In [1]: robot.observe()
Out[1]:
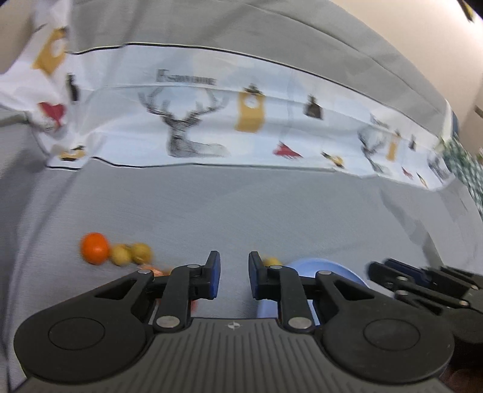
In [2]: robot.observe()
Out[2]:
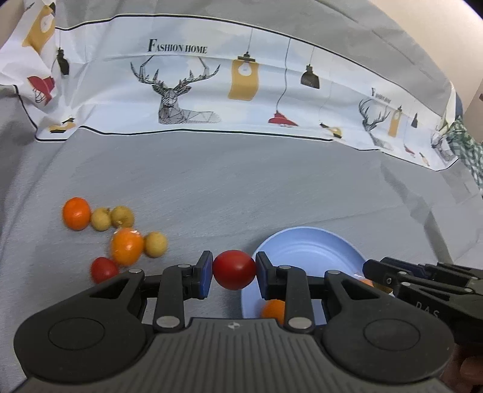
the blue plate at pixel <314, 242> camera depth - 0.288 m.
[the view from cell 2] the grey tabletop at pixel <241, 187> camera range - 0.337 m.
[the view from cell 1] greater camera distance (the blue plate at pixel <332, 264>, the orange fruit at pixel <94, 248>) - The blue plate.
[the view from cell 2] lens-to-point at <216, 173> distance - 0.340 m.
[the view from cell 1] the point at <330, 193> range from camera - 0.465 m.
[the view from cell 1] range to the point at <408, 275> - 0.165 m.
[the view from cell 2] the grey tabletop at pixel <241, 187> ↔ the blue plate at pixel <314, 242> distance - 0.132 m.
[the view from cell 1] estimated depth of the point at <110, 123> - 0.409 m.
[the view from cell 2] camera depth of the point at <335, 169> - 0.436 m.
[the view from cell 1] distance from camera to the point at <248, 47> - 0.417 m.
